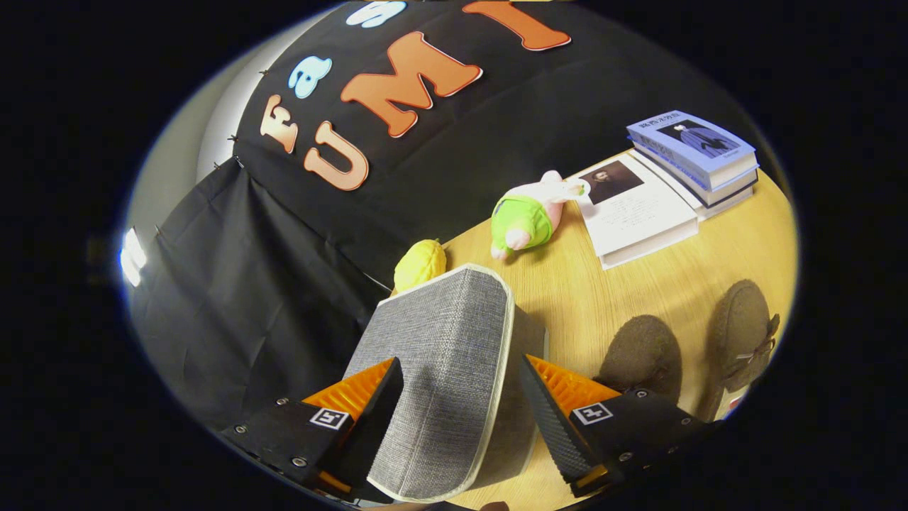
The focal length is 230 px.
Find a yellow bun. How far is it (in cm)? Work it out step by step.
Pixel: (421, 267)
Endpoints: (394, 274), (443, 251)
Span in the image = sqrt((443 - 394)^2 + (274 - 251)^2) = 54 px
Physical span: about 15.0 cm
Distance from the camera = focal length * physical span / span in the image = 230 * 15.0 / 54 = 63.9 cm
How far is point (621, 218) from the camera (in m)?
0.271
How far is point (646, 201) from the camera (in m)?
0.247
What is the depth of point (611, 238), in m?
0.267
